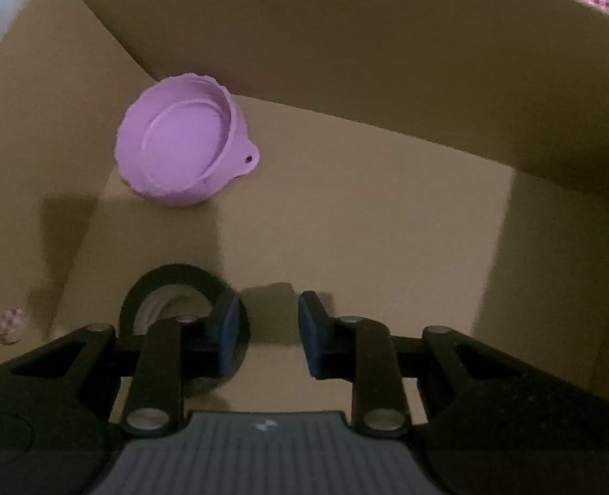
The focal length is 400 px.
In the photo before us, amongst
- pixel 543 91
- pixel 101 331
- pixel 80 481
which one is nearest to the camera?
pixel 80 481

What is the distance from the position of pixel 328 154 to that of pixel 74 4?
0.161m

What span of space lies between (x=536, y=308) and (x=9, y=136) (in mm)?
277

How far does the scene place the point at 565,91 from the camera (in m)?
0.130

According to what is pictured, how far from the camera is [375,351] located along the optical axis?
84mm

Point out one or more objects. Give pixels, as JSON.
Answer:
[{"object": "brown cardboard box", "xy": [368, 56]}, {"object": "lilac plastic lid", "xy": [182, 142]}]

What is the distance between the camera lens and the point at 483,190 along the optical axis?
0.197 meters

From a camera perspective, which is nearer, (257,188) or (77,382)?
(77,382)

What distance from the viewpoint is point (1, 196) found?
15.4 centimetres

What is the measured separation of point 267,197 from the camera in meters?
0.215

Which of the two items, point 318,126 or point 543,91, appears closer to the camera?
point 543,91

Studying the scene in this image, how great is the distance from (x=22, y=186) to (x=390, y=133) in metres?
0.197

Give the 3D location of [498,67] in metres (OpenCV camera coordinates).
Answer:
(0.079, -0.069, 0.134)

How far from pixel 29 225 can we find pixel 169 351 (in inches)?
5.99

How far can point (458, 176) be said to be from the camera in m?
0.200

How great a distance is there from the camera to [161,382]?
0.070m

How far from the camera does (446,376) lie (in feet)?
0.249

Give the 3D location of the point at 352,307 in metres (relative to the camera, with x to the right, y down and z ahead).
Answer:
(0.024, 0.030, 0.199)
